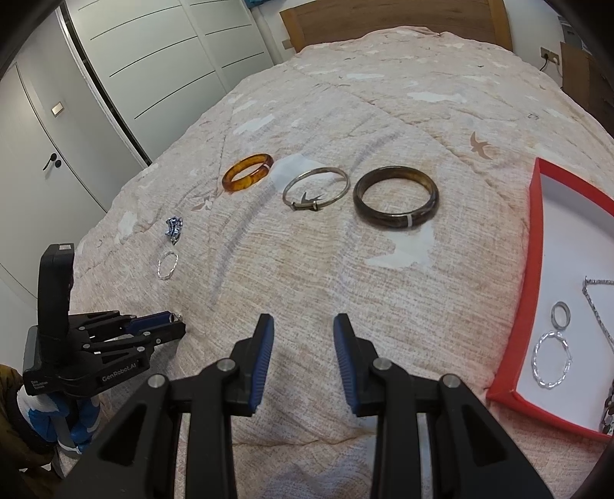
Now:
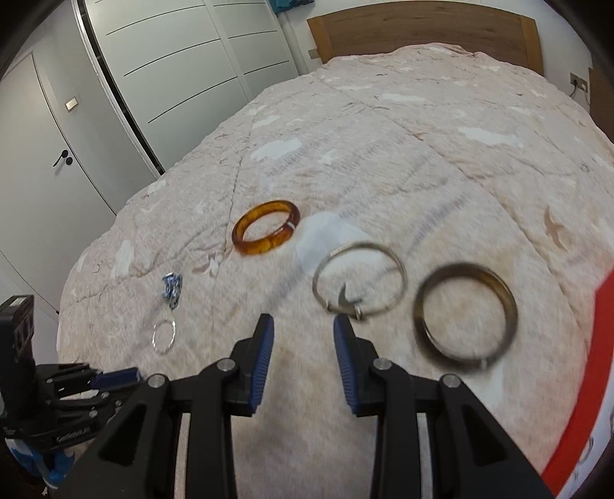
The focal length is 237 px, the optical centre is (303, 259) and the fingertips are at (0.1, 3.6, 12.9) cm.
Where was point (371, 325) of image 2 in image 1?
[323, 210]
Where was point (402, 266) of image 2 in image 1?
[347, 177]
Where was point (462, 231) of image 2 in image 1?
[393, 152]
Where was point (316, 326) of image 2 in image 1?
[285, 218]
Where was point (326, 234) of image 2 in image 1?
[292, 166]
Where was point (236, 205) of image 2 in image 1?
[223, 165]
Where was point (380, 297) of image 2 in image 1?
[330, 195]
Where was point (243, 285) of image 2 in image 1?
[232, 207]
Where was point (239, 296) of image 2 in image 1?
[229, 213]
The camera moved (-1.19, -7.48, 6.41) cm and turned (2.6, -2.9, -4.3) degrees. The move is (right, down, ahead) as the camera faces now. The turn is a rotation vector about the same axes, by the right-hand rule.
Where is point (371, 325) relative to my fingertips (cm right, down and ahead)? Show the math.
In image 1: (323, 210)
Lens distortion: small
Corrected for the turn = (323, 210) rotated by (-2.6, 2.9, 4.3) degrees = (338, 223)
Shift in y = 223 - 325 = -102 px
Pixels from centre = 223 - 259 = -36 px
Depth = (focal length * move down - pixels from centre * move ahead) / shift = (237 * (-7.48) - (-36) * 6.41) / (-102) = (-1772.76 - (-230.76)) / (-102) = -1542 / (-102) = 15.1 cm
Right of the camera ≈ 4.6 cm
Down from the camera ≈ 4.5 cm
Offset = (right, down, depth) - fingertips = (4.6, 4.5, 15.1) - (0.1, 3.6, 12.9) = (4.5, 0.9, 2.2) cm
Would closing now pinch that exact spot? no
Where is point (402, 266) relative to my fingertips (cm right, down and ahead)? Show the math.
In image 1: (347, 177)
Lens distortion: too large to triangulate
Depth ≈ 16.3 cm
Right of the camera ≈ 7.3 cm
Down from the camera ≈ 0.5 cm
Offset = (right, down, depth) - fingertips = (7.3, 0.5, 16.3) - (0.1, 3.6, 12.9) = (7.2, -3.1, 3.4) cm
Would closing now pinch that exact spot? no
